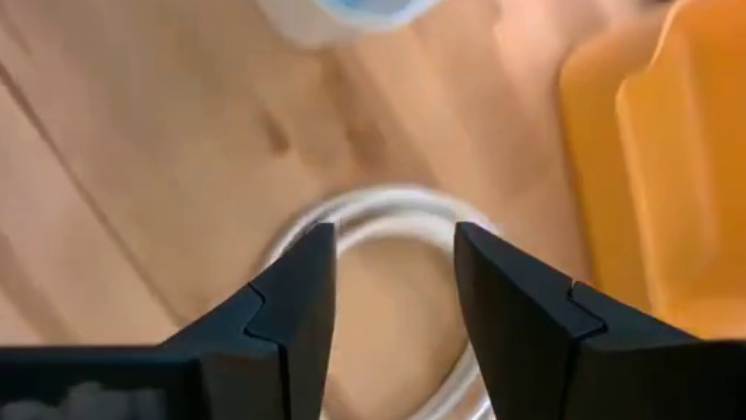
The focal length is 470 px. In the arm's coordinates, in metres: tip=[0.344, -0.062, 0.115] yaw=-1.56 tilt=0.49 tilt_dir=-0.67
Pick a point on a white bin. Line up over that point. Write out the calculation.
White bin: at (310, 18)
Going straight down, the gripper lands at: (296, 209)
Gap right in the image ≈ 0.001 m
Gap up in the image ≈ 0.087 m
Image right, in the arm's axes = (cos(yaw), sin(yaw)) = (cos(-1.56), sin(-1.56)) = (0.011, -1.000)
Image up, in the arm's axes = (-sin(yaw), cos(yaw)) = (1.000, 0.011)
Move = gap right * image right + gap up * image up = 0.001 * (0.011, -1.000) + 0.087 * (1.000, 0.011) = (0.087, 0.000) m
Goal = tip + move = (0.344, -0.062) + (0.087, 0.000) = (0.431, -0.062) m
Distance to move = sqrt(0.087^2 + 0.000^2) = 0.087 m
Lined up to begin with (within 0.02 m)? 0.087 >= 0.02, so no
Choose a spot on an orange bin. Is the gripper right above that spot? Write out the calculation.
Orange bin: at (693, 89)
Going straight down, the gripper lands at: (296, 209)
Gap right in the image ≈ 0.270 m
Gap up in the image ≈ 0.075 m
Image right, in the arm's axes = (cos(yaw), sin(yaw)) = (cos(-1.56), sin(-1.56)) = (0.011, -1.000)
Image up, in the arm's axes = (-sin(yaw), cos(yaw)) = (1.000, 0.011)
Move = gap right * image right + gap up * image up = 0.270 * (0.011, -1.000) + 0.075 * (1.000, 0.011) = (0.078, -0.269) m
Goal = tip + move = (0.344, -0.062) + (0.078, -0.269) = (0.422, -0.331) m
Distance to move = sqrt(0.078^2 + (-0.269)^2) = 0.280 m
Lined up (within 0.02 m)? 0.280 >= 0.02, so no
